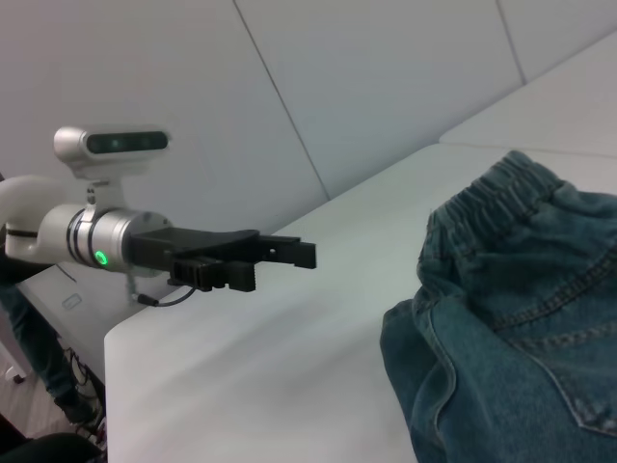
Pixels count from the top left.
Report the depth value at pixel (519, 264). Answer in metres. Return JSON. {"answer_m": 0.429}
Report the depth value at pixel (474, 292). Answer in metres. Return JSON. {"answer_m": 0.440}
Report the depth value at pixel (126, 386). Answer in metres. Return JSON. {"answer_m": 0.663}
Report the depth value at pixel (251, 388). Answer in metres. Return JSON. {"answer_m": 0.535}
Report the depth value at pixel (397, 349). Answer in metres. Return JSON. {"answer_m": 0.446}
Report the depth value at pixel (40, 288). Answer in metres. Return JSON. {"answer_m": 0.898}
